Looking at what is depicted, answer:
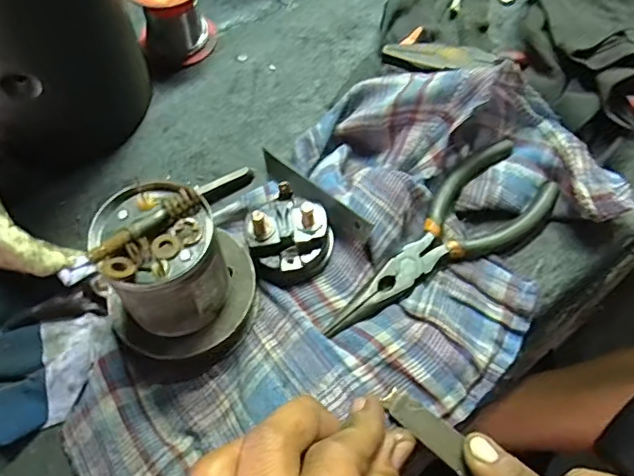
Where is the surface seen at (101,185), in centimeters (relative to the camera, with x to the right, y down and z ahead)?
(-13.1, -3.2, 31.1)

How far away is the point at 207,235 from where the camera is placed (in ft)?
0.70

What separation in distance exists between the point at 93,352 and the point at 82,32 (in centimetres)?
16.1

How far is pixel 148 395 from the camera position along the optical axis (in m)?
0.25

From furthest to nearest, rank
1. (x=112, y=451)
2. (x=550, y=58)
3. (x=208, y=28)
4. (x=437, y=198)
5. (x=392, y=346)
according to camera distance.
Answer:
(x=208, y=28) > (x=550, y=58) > (x=437, y=198) > (x=392, y=346) > (x=112, y=451)

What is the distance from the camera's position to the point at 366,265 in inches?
11.08

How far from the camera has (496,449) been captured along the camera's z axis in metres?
0.23

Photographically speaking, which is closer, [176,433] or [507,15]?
[176,433]

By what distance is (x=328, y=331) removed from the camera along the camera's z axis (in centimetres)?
26.3

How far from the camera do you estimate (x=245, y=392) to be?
25.3cm

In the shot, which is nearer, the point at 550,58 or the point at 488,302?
the point at 488,302

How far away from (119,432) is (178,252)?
3.41 inches

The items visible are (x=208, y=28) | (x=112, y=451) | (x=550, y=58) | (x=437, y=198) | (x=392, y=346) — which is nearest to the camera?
(x=112, y=451)

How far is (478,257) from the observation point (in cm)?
28.4

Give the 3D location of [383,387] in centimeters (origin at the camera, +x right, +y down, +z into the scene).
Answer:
(3.1, 7.0, 25.0)

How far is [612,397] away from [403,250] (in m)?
0.30

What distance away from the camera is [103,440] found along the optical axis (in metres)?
0.23

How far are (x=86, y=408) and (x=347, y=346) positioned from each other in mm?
124

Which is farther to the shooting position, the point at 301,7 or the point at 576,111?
the point at 301,7

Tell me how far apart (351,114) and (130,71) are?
0.14m

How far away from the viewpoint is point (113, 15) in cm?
27.4

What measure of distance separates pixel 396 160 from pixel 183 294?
14.0cm

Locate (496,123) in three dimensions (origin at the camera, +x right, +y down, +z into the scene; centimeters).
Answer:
(10.7, -6.9, 30.8)
